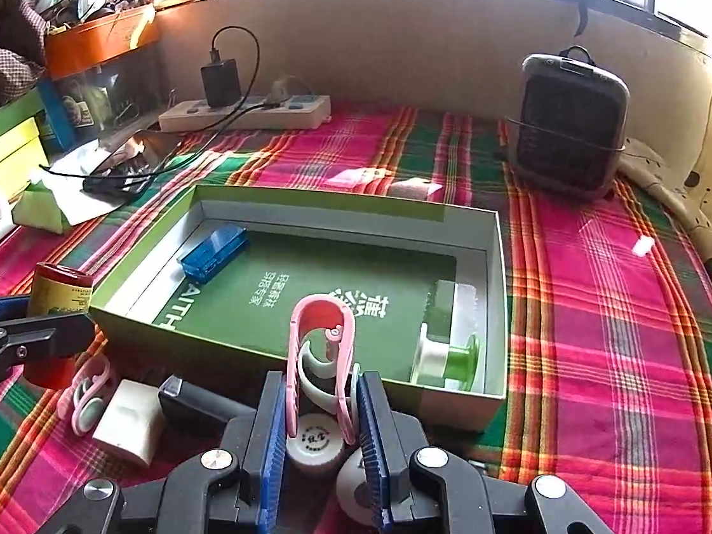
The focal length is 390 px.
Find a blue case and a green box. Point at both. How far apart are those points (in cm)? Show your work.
Blue case: at (216, 251), depth ≈ 27.2 cm
Green box: at (396, 259), depth ≈ 26.9 cm
Offset across the image ≈ 12.7 cm
Depth offset = 27.2 - 26.9 = 0.3 cm
Distance = √(offset across the image² + depth offset²) = √(12.7² + 0.3²) = 12.7 cm
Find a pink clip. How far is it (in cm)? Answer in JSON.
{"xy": [326, 313], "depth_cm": 13.1}
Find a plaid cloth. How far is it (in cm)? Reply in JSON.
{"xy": [629, 399], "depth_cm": 16.8}
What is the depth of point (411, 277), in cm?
25.6
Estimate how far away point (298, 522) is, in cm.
15.2
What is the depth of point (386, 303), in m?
0.24
